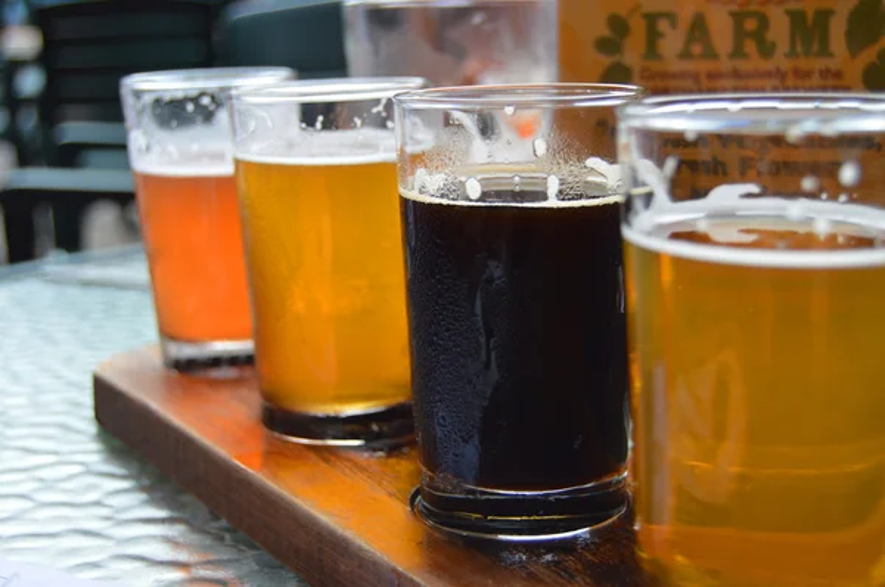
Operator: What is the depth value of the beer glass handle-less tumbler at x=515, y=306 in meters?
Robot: I'd say 0.365 metres.
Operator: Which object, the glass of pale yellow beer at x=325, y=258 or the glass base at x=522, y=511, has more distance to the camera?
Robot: The glass of pale yellow beer is farther.
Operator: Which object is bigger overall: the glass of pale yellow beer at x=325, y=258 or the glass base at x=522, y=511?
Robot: my pick is the glass of pale yellow beer
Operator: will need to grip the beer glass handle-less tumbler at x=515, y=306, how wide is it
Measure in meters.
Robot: Maybe 0.049 metres.
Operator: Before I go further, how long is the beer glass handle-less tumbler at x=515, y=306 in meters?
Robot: About 0.102 metres.
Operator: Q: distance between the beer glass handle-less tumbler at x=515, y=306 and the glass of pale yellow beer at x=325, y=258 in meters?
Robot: Looks like 0.085 metres.
